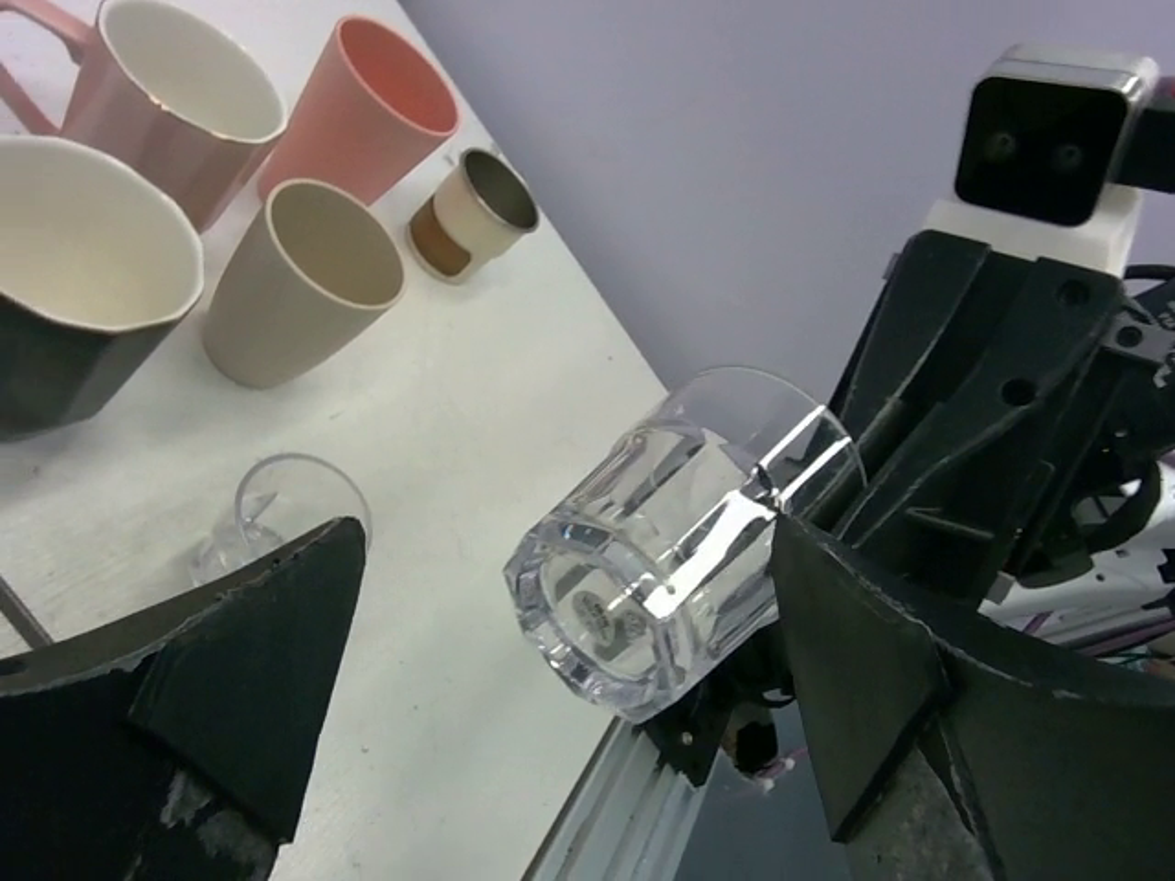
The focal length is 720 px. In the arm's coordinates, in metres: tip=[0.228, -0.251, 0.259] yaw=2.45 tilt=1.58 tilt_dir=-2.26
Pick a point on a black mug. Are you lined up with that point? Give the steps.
Black mug: pixel (100, 252)
Spot straight below the gripper: (559, 564)
Offset right in the image ≈ -0.114 m
Offset up in the image ≈ 0.160 m
Image right, in the arm's axes = (cos(yaw), sin(yaw)) = (cos(2.45), sin(2.45)) = (-0.770, 0.638)
Image up, in the arm's axes = (-sin(yaw), cos(yaw)) = (-0.638, -0.770)
Move = offset right * image right + offset up * image up = -0.114 * (-0.770, 0.638) + 0.160 * (-0.638, -0.770) = (-0.014, -0.196) m
Goal = tip + move = (0.228, -0.251) + (-0.014, -0.196) = (0.214, -0.447) m
Distance to move = sqrt((-0.014)^2 + (-0.196)^2) = 0.196 m
Lined up (within 0.02 m)? 0.196 >= 0.02, so no
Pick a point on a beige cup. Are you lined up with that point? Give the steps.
Beige cup: pixel (276, 334)
Spot straight below the gripper: (559, 564)
Offset right in the image ≈ -0.039 m
Offset up in the image ≈ 0.205 m
Image right, in the arm's axes = (cos(yaw), sin(yaw)) = (cos(2.45), sin(2.45)) = (-0.770, 0.638)
Image up, in the arm's axes = (-sin(yaw), cos(yaw)) = (-0.638, -0.770)
Move = offset right * image right + offset up * image up = -0.039 * (-0.770, 0.638) + 0.205 * (-0.638, -0.770) = (-0.101, -0.183) m
Goal = tip + move = (0.228, -0.251) + (-0.101, -0.183) = (0.127, -0.434) m
Distance to move = sqrt((-0.101)^2 + (-0.183)^2) = 0.209 m
Lined up (within 0.02 m)? 0.209 >= 0.02, so no
